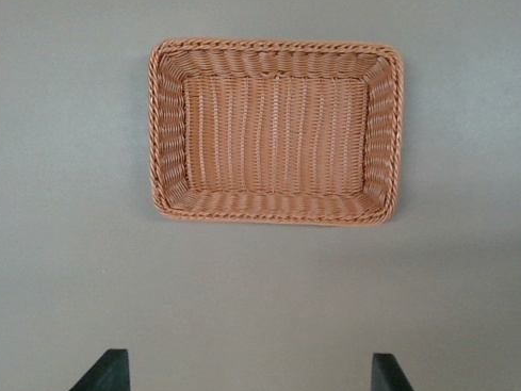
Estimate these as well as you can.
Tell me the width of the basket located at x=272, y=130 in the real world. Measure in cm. I'd put it at 34.0 cm.
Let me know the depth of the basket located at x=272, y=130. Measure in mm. Depth: 621 mm.
